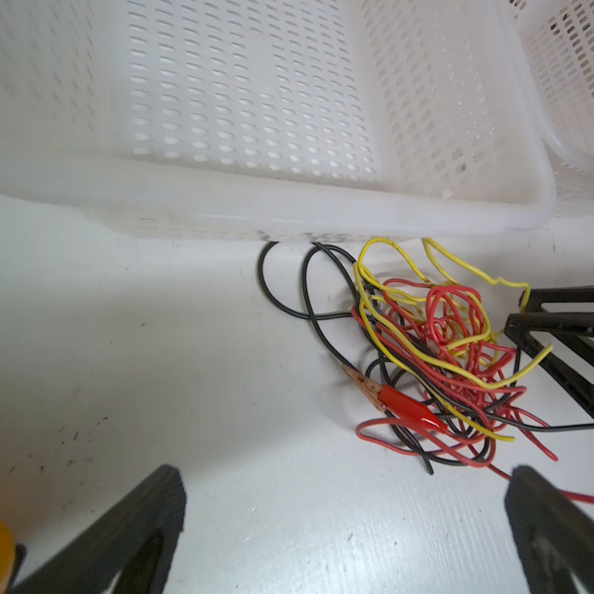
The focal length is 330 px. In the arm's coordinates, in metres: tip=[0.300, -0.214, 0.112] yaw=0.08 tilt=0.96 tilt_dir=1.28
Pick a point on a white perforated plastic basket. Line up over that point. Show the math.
White perforated plastic basket: at (240, 118)
Where the gripper would land: (256, 469)
Offset right in the picture ≈ -0.035 m
Offset up in the picture ≈ 0.202 m
Picture right, in the arm's axes = (cos(yaw), sin(yaw)) = (cos(0.08), sin(0.08)) = (0.997, 0.080)
Picture up, in the arm's axes = (-sin(yaw), cos(yaw)) = (-0.080, 0.997)
Move = offset right × picture right + offset up × picture up = -0.035 × (0.997, 0.080) + 0.202 × (-0.080, 0.997) = (-0.051, 0.199) m
Goal = tip + move = (0.300, -0.214) + (-0.051, 0.199) = (0.249, -0.015) m
Distance to move = √((-0.051)² + 0.199²) = 0.205 m
Lined up already (within 0.02 m)? 0.205 ≥ 0.02, so no
